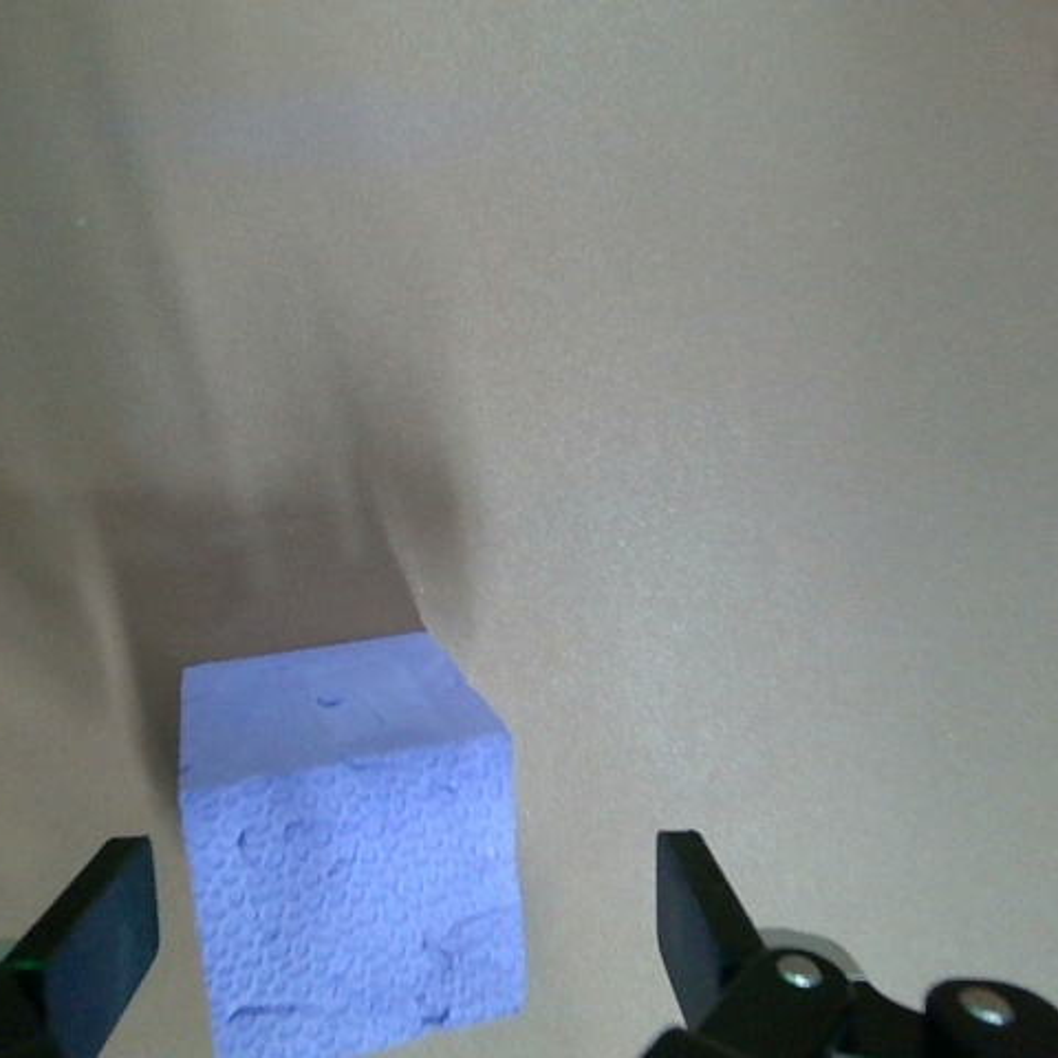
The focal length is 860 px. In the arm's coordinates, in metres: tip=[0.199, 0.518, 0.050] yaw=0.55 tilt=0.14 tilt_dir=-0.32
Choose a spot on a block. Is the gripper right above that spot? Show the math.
Block: at (349, 814)
Going straight down, the gripper lands at: (407, 843)
Offset right in the image: about -0.010 m
Offset up in the image: about 0.012 m
Image right, in the arm's axes = (cos(yaw), sin(yaw)) = (cos(0.55), sin(0.55)) = (0.853, 0.523)
Image up, in the arm's axes = (-sin(yaw), cos(yaw)) = (-0.523, 0.853)
Move = offset right * image right + offset up * image up = -0.010 * (0.853, 0.523) + 0.012 * (-0.523, 0.853) = (-0.015, 0.005) m
Goal = tip + move = (0.199, 0.518) + (-0.015, 0.005) = (0.184, 0.523) m
Length of the move = sqrt((-0.015)^2 + 0.005^2) = 0.016 m
Lined up (within 0.02 m)? 0.016 < 0.02, so yes
